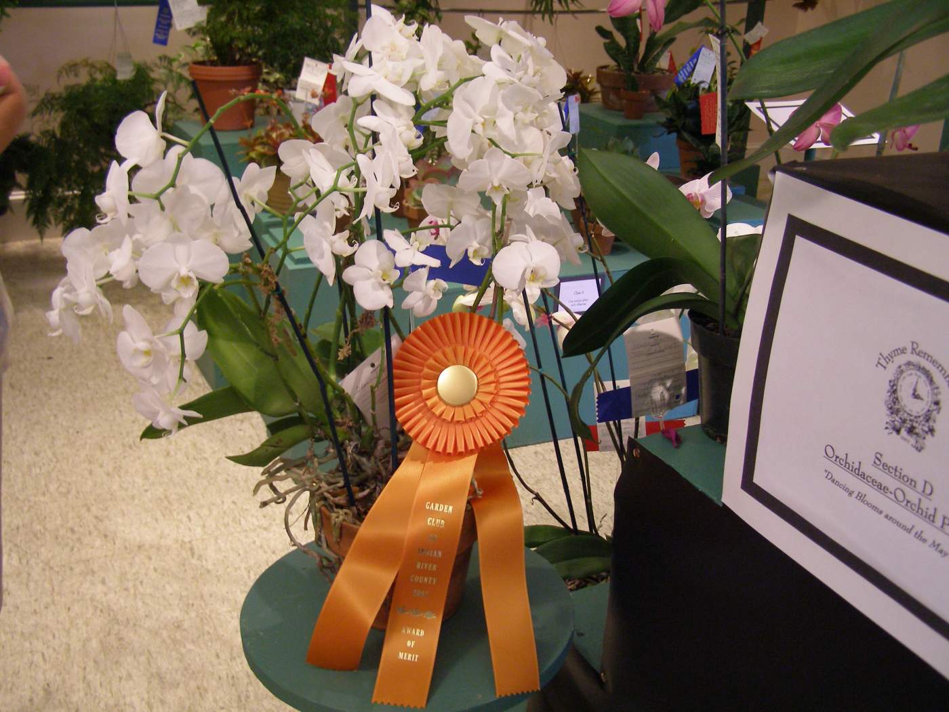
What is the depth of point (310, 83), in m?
2.58
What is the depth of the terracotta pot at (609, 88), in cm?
301.8
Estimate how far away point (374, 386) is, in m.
0.85
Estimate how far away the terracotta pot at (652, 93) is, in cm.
287.9
